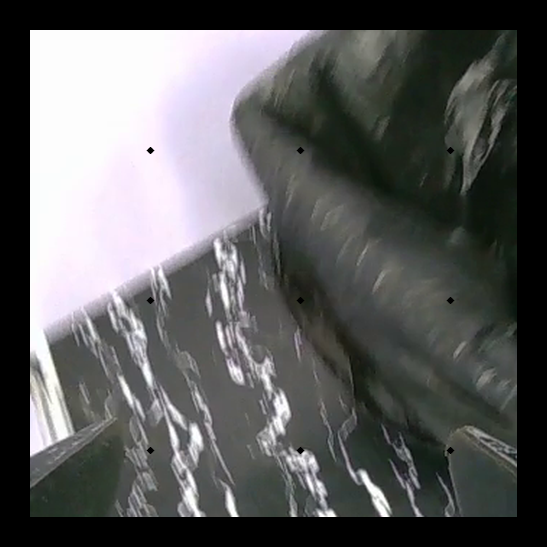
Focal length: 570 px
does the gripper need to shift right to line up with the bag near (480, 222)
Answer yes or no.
yes

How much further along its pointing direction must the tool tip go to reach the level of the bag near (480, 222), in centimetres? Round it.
33

